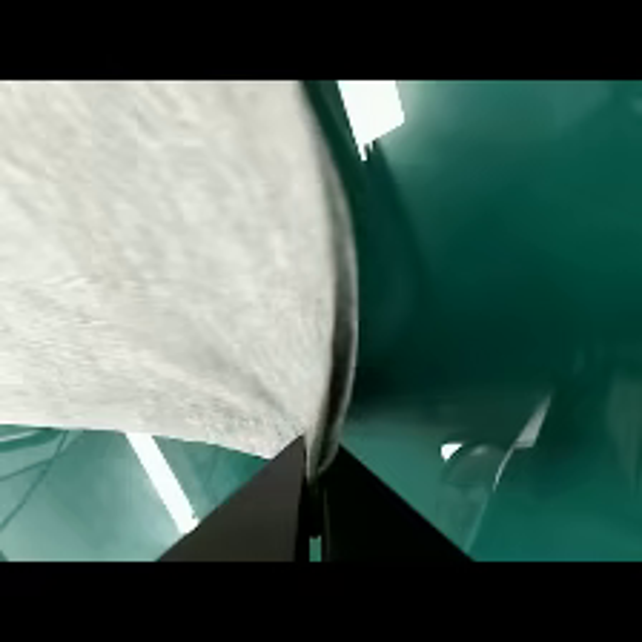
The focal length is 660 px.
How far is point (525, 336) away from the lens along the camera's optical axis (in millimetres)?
127

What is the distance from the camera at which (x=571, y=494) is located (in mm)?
147

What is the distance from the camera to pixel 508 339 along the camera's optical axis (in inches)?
5.07

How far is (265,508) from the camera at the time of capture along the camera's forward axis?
0.401ft

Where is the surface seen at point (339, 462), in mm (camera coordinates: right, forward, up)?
(14, 146, -24)

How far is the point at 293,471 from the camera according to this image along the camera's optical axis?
5.59 inches

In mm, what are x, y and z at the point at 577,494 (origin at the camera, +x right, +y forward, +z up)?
(66, 146, -31)

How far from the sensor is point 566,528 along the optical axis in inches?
6.06

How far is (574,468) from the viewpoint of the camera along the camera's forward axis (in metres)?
0.142

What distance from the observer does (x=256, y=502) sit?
4.93 inches

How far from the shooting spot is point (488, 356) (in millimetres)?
133
